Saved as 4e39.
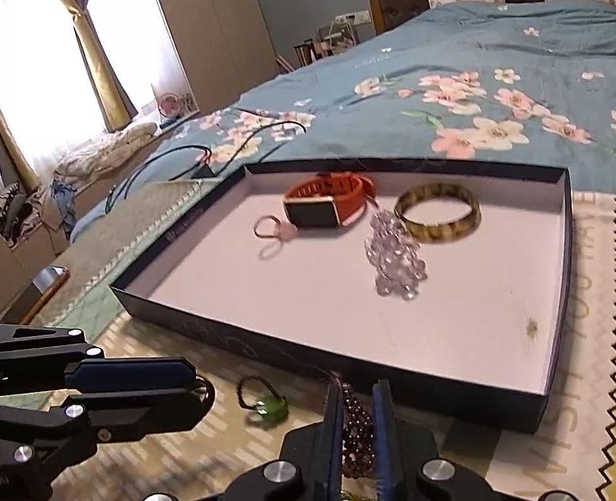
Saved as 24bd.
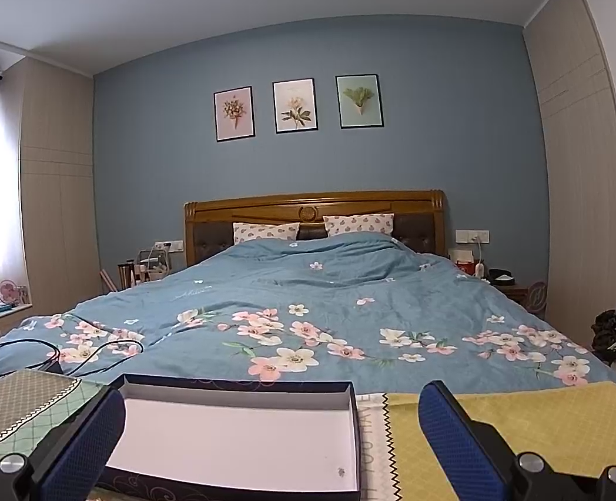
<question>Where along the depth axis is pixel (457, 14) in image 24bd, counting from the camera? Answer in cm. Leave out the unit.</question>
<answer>213.6</answer>
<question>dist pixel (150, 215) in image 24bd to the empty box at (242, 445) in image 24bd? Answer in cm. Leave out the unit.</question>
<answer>268.9</answer>
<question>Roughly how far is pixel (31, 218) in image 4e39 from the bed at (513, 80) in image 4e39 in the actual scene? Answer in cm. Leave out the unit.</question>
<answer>219.3</answer>
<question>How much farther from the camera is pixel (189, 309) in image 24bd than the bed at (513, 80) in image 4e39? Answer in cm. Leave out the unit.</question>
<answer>35.6</answer>
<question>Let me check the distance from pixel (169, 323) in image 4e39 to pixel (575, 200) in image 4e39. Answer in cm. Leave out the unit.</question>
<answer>30.0</answer>
